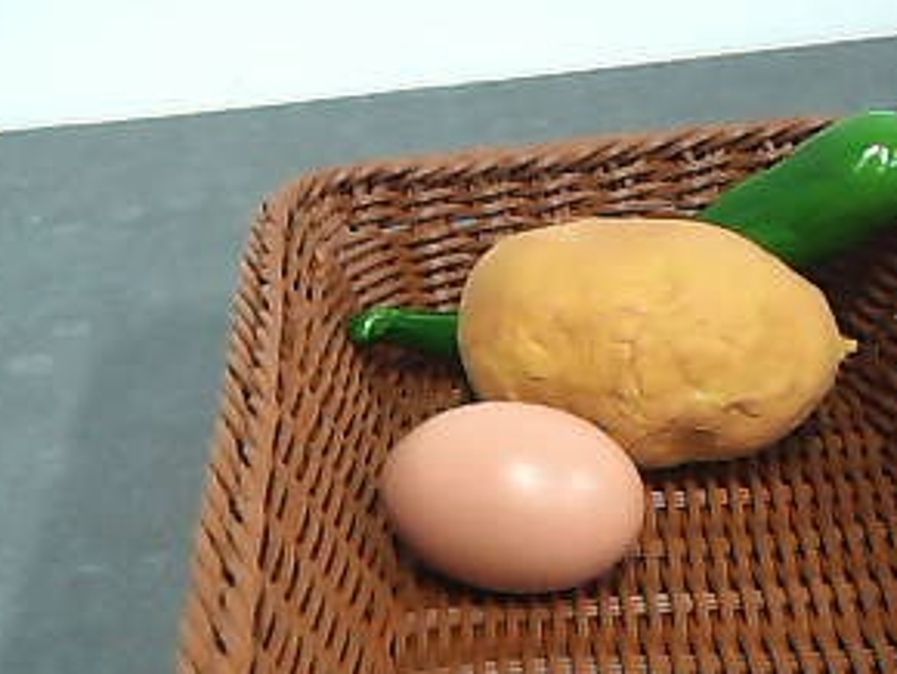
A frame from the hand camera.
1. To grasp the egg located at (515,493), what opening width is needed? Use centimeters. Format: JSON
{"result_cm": 5.8}
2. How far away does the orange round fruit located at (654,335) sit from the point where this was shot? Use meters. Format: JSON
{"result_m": 0.328}
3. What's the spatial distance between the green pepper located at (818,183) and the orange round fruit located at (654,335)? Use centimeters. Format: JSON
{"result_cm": 8.6}
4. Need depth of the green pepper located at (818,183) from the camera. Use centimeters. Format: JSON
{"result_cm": 37.5}
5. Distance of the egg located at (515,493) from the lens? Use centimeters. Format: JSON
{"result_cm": 30.5}
